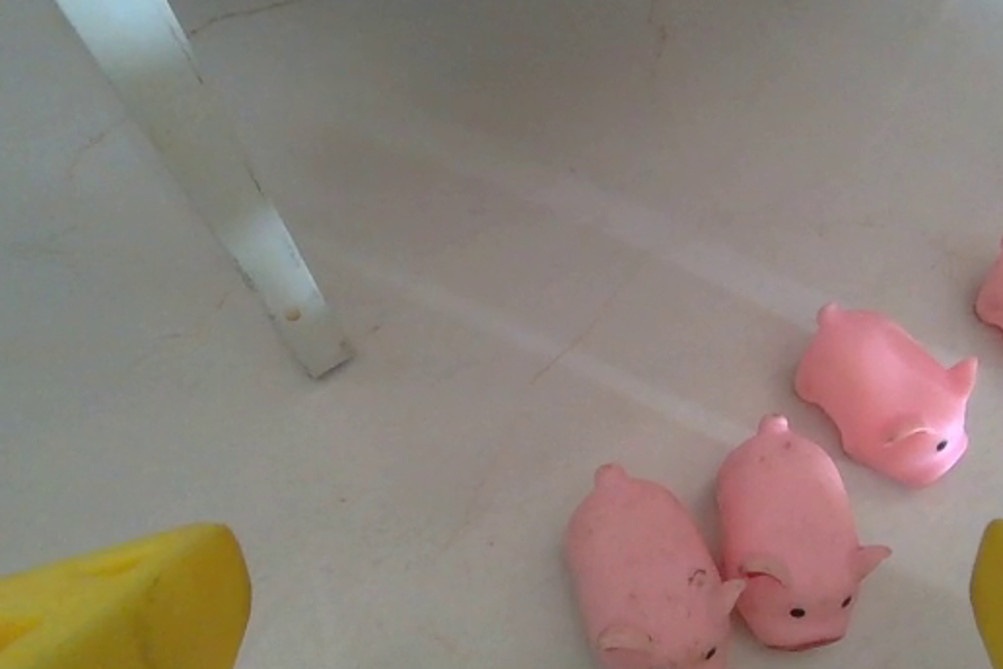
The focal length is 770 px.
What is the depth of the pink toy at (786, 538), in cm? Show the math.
Physical size ~ 3.1 cm
Edges: (731, 575), (847, 499)
Size in pixels = sqrt((847 - 731)**2 + (575 - 499)**2) = 139 px
Depth = focal length * physical size / size in pixels = 770 * 3.1 / 139 = 17.2 cm
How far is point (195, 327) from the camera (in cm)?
20.1
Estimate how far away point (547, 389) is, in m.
0.20
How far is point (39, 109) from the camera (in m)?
0.23
